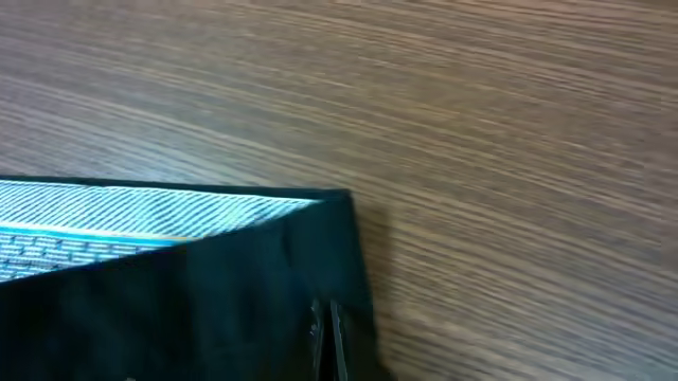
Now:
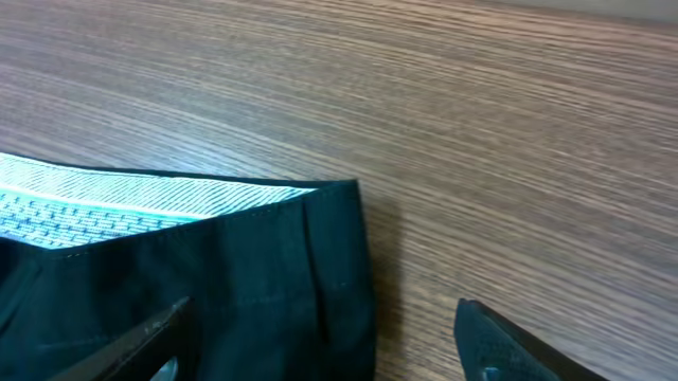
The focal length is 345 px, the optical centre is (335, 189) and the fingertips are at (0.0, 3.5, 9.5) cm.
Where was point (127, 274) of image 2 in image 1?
[45, 323]
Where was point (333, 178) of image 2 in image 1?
[309, 182]
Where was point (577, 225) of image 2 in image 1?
[603, 231]
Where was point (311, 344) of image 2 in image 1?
out of view
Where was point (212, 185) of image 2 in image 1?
[156, 195]
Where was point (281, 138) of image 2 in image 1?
[242, 134]
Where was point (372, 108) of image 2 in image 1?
[353, 97]
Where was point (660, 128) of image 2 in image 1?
out of view
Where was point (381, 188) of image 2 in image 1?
[369, 193]
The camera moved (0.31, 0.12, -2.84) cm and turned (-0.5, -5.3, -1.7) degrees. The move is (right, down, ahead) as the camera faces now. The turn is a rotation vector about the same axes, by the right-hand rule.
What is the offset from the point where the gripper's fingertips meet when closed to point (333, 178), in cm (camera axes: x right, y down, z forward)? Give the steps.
In image 1: (309, 182)
Lens distortion: small
With the camera's turn undone = (309, 182) rotated by (0.5, 5.3, 1.7) degrees = (341, 179)
Shift in x = 341 - 333 = 8 px, too small to triangulate
Estimated depth ≈ 15.4 cm
Right of the camera = (x - centre x) × depth / focal length = (333 - 335) × 15.4 / 345 = -0.1 cm
Down from the camera = (y - centre y) × depth / focal length = (178 - 189) × 15.4 / 345 = -0.5 cm
Offset = (right, down, depth) - fingertips = (-0.1, -0.5, 15.4) - (0.0, 3.5, 9.5) = (-0.1, -4.0, 5.9) cm
If I closed now, would that point be between the fingertips? no
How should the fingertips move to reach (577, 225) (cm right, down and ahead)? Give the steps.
In image 1: (603, 231)
Lens distortion: small
With the camera's turn undone = (603, 231) rotated by (0.5, 5.3, 1.7) degrees = (656, 240)
Shift in x = 656 - 577 = 79 px
Pixels from centre = 656 - 335 = 321 px
Depth = (focal length × move right - pixels from centre × move ahead) / shift = (345 × 0.31 - 321 × (-2.84)) / 79 = (106.95 - (-911.64)) / 79 = 1018.59 / 79 = 12.9 cm
Right of the camera ≈ 9.2 cm
Down from the camera ≈ 1.4 cm
Offset = (right, down, depth) - fingertips = (9.2, 1.4, 12.9) - (0.0, 3.5, 9.5) = (9.2, -2.1, 3.4) cm
If I closed now, would that point be between the fingertips? no
